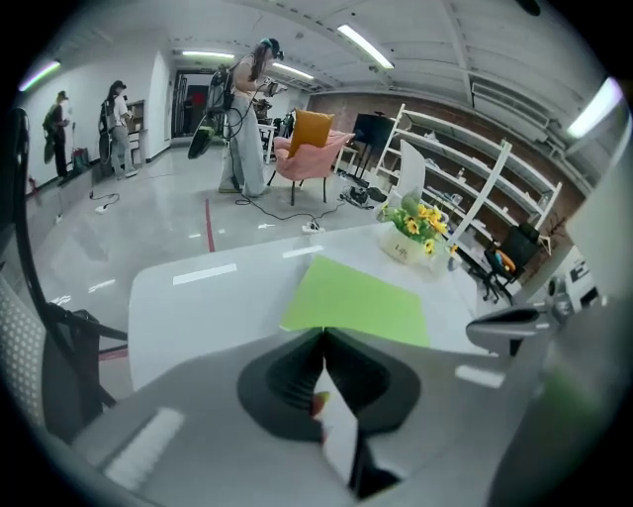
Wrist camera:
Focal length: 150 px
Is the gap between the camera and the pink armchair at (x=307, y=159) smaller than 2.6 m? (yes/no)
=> Yes.
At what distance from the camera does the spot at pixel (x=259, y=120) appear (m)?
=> 2.03 m.
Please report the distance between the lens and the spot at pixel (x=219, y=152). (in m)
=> 2.76 m.
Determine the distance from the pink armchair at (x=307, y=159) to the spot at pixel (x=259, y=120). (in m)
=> 1.93 m.
